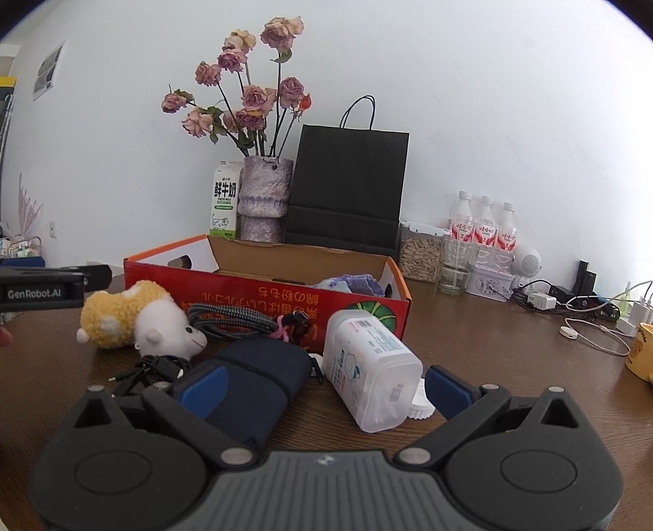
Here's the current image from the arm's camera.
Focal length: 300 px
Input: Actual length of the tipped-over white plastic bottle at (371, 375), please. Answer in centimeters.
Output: 10.3
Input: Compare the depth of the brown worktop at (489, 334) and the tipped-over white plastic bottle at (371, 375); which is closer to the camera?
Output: tipped-over white plastic bottle
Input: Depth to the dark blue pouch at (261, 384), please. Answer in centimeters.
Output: 18.9
